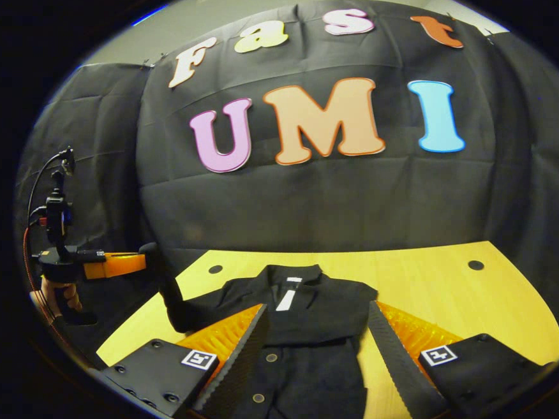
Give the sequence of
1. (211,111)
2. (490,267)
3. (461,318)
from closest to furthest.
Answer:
(461,318), (490,267), (211,111)

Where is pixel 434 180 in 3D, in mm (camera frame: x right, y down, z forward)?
(462, -120, 510)

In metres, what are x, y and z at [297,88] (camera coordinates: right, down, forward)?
(0.036, -0.436, 0.565)

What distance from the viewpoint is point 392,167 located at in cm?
55.6

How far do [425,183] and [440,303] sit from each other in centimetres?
40.3

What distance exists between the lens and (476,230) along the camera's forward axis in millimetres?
481

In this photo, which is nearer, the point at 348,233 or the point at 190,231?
the point at 348,233

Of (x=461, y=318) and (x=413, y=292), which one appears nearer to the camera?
(x=461, y=318)

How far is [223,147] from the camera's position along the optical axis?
74.8 cm

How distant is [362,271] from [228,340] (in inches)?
20.16

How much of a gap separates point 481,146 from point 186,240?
1296 mm

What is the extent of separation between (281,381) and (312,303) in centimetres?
22.3

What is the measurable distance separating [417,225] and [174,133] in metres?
1.055

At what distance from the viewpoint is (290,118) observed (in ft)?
2.006

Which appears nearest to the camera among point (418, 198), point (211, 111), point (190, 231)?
point (418, 198)

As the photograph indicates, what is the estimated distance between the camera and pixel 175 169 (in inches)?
34.14

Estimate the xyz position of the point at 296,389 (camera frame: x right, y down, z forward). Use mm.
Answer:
(9, 308, 204)

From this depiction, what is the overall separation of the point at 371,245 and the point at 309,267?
0.822ft

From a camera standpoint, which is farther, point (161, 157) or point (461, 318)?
point (161, 157)

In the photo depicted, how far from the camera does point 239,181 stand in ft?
2.505

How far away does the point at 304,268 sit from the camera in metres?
0.571

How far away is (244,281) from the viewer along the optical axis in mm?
569

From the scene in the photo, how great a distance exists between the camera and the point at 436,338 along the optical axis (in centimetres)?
6.5
